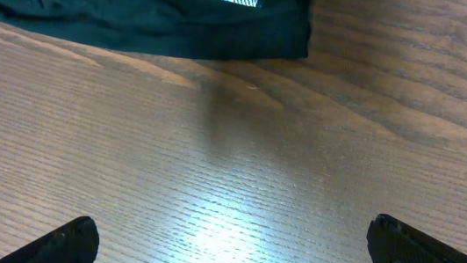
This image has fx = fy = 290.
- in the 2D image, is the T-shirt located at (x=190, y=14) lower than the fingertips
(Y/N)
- N
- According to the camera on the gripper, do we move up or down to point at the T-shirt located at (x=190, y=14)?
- up
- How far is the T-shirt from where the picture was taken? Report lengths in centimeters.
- approximately 18.6 centimetres
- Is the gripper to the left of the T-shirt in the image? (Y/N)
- N
